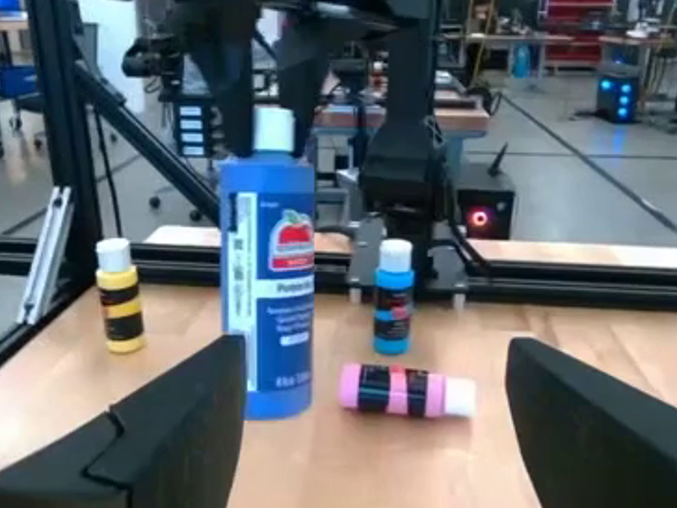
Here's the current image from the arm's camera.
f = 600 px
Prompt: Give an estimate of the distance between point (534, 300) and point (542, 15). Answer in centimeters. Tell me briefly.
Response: Close to 547.2 centimeters.

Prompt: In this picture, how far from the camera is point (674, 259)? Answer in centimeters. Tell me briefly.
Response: Looks like 72.7 centimeters.

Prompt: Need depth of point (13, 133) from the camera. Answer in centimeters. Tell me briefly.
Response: Estimated at 513.3 centimeters.

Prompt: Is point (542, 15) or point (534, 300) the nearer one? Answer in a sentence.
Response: Point (534, 300) sits closer.

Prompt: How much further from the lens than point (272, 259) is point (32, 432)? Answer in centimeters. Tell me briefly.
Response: By about 13.2 centimeters.

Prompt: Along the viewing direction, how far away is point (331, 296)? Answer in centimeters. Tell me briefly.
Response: 64.9 centimeters, roughly.

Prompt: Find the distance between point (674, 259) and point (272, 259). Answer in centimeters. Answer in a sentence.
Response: My estimate is 60.8 centimeters.

